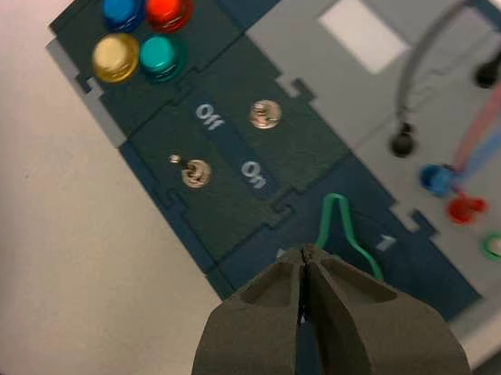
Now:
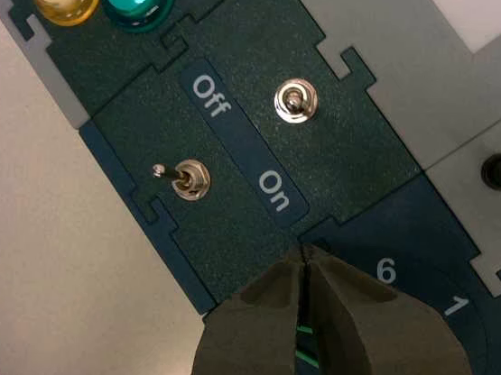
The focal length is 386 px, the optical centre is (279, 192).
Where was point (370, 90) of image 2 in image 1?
[313, 103]
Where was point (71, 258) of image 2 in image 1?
[98, 275]
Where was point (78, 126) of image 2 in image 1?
[119, 146]
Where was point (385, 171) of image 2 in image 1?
[327, 154]
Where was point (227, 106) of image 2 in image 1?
[221, 122]
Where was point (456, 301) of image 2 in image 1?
[383, 238]
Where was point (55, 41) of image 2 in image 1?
[105, 92]
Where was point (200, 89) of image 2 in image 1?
[202, 113]
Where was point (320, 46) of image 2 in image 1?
[278, 80]
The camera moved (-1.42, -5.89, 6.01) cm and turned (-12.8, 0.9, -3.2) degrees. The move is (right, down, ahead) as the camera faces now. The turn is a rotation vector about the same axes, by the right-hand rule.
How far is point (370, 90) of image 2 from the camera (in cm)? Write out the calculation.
In image 1: (313, 103)
Lens distortion: small
Corrected for the turn = (313, 103) rotated by (12.8, -0.9, 3.2) degrees = (317, 8)
Disparity in y = 8 - 90 = -82 px
Pixels from centre = 8 - 192 = -184 px
Depth = (focal length * move down - pixels from centre * move ahead) / disparity = (386 * (-5.89) - (-184) * 6.01) / (-82) = (-2273.54 - (-1105.84)) / (-82) = -1167.7 / (-82) = 14.2 cm
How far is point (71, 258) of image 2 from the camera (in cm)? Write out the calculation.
In image 1: (98, 275)
Lens distortion: small
Corrected for the turn = (98, 275) rotated by (12.8, -0.9, 3.2) degrees = (92, 178)
Disparity in y = 178 - 258 = -80 px
Pixels from centre = 178 - 192 = -14 px
Depth = (focal length * move down - pixels from centre * move ahead) / disparity = (386 * (-5.89) - (-14) * 6.01) / (-80) = (-2273.54 - (-84.14)) / (-80) = -2189.4 / (-80) = 27.4 cm
